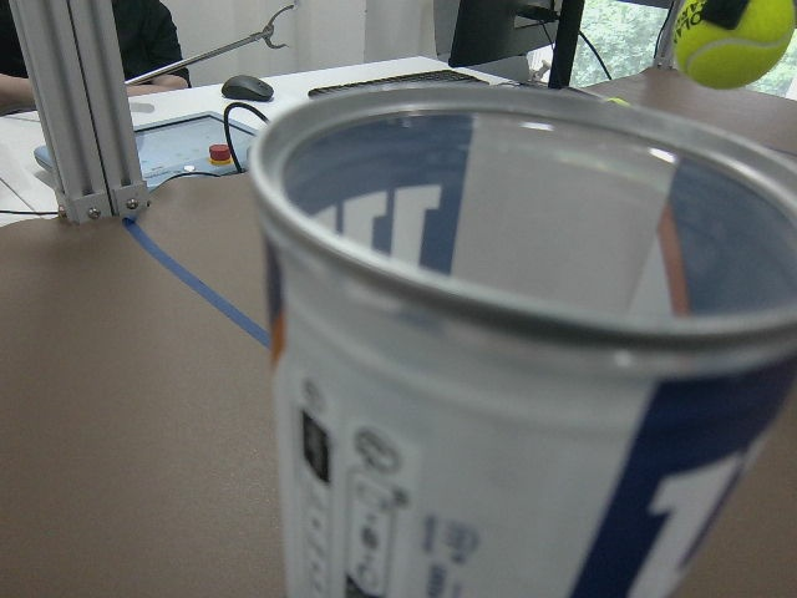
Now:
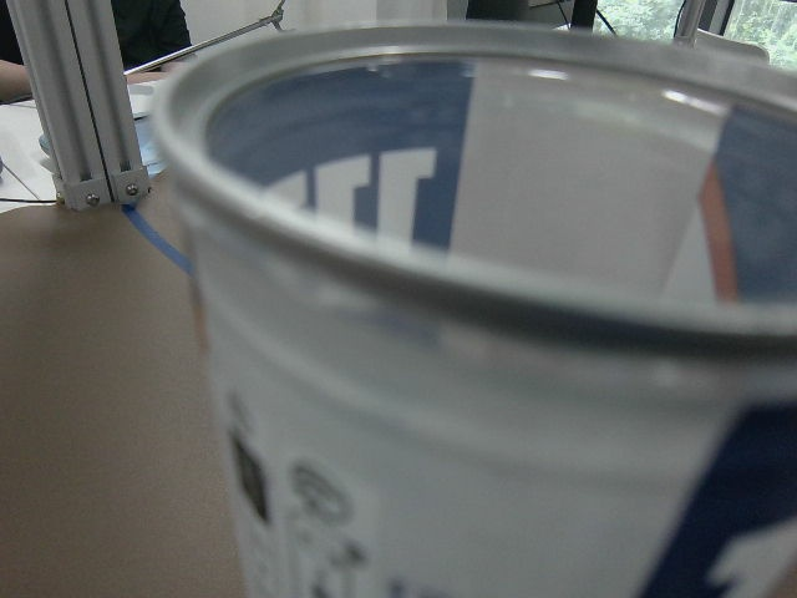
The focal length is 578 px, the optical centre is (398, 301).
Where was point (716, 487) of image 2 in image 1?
moved
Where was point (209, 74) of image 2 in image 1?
moved
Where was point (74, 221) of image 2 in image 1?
[75, 233]
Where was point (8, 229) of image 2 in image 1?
[11, 241]
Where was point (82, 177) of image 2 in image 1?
[84, 191]
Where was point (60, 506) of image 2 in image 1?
[72, 505]
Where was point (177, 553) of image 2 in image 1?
[185, 548]
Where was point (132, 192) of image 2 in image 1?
[132, 206]
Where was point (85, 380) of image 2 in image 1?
[91, 386]
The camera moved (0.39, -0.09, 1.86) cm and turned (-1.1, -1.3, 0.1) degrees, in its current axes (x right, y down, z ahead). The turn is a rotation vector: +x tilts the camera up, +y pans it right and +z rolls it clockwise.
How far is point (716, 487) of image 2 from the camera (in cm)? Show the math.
Match in image 1: it moved, so can't triangulate
Depth ≈ 8.5 cm
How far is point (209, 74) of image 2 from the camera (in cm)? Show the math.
Match in image 1: it moved, so can't triangulate
Depth ≈ 18.5 cm
